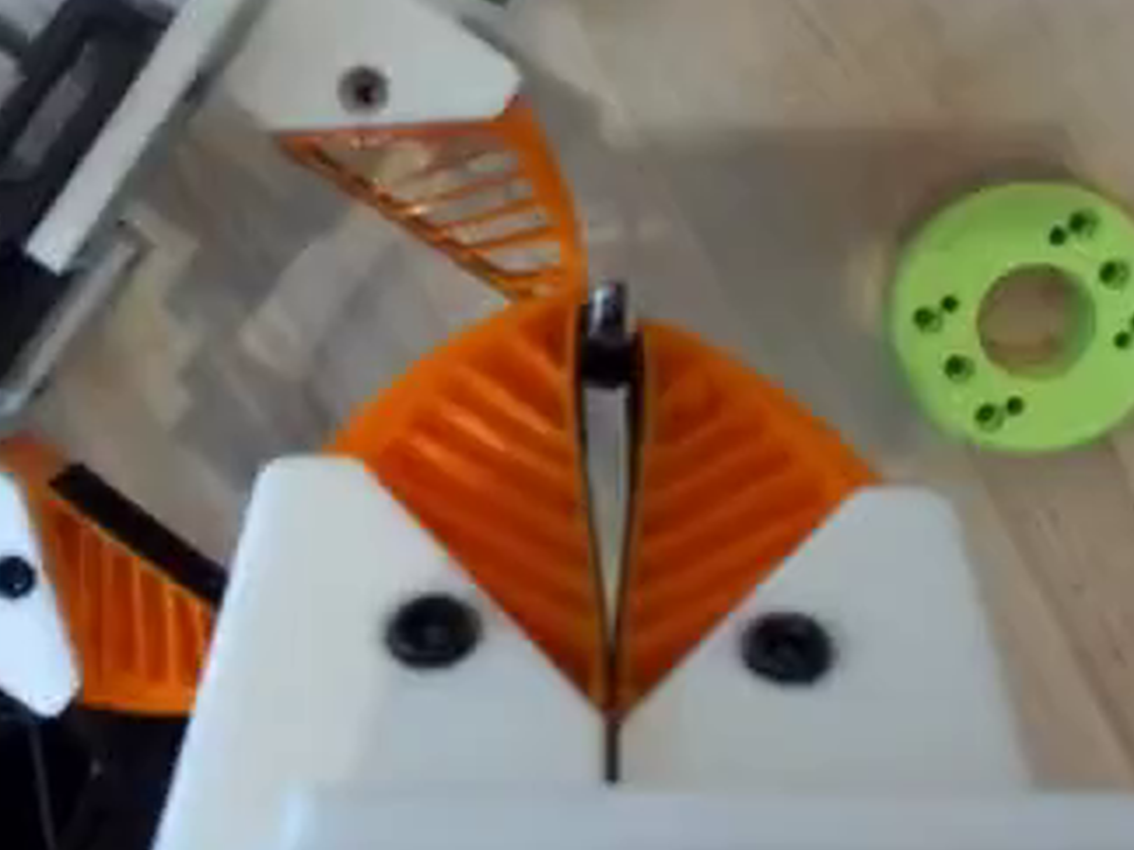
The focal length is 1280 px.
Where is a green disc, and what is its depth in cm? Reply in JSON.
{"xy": [1044, 404], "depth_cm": 41.3}
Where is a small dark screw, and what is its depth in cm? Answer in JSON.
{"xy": [789, 641], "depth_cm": 13.9}
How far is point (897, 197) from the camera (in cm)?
42.6
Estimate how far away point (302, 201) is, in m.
0.438
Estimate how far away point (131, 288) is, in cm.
44.5
